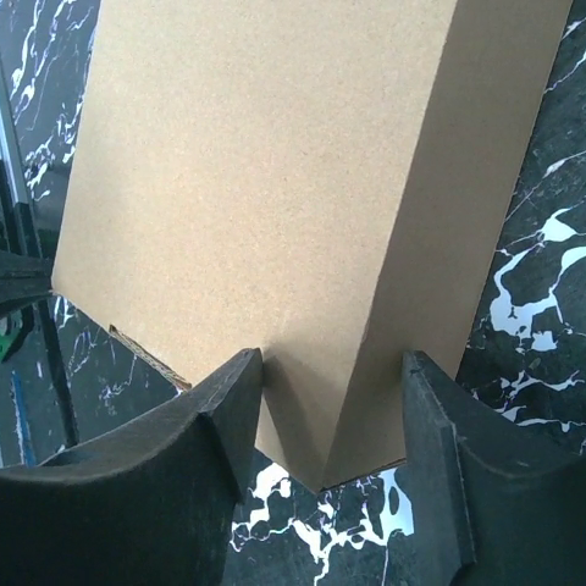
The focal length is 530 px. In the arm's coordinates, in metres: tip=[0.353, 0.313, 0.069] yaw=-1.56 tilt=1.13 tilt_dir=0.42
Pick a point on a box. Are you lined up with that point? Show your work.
Box: pixel (305, 127)
Where the gripper would land, going straight down: (330, 361)
Error right in the picture ~ -0.002 m
Error up in the picture ~ 0.067 m
Picture right, in the arm's axes = (cos(yaw), sin(yaw)) = (cos(-1.56), sin(-1.56)) = (0.011, -1.000)
Picture up, in the arm's axes = (-sin(yaw), cos(yaw)) = (1.000, 0.011)
Move = error right * picture right + error up * picture up = -0.002 * (0.011, -1.000) + 0.067 * (1.000, 0.011) = (0.067, 0.003) m
Target = tip + move = (0.353, 0.313) + (0.067, 0.003) = (0.420, 0.316) m
Distance to move = sqrt(0.067**2 + 0.003**2) = 0.067 m
Lined up (within 0.02 m)? 0.067 >= 0.02, so no
